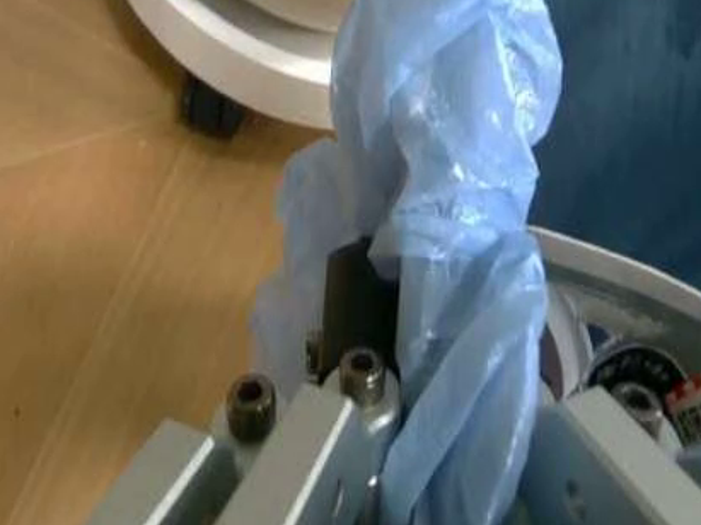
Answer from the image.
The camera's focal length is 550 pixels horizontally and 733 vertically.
| nearest to cam (pixel (381, 80)|pixel (50, 328)) | pixel (381, 80) |
| closer to camera (pixel (396, 457) vs pixel (306, 65)) | pixel (396, 457) |
| pixel (471, 203) camera distance | 99 mm |
| range pixel (50, 328) to pixel (306, 65) | 237 mm |
| pixel (456, 380) vs pixel (677, 28) nearer camera | pixel (456, 380) |
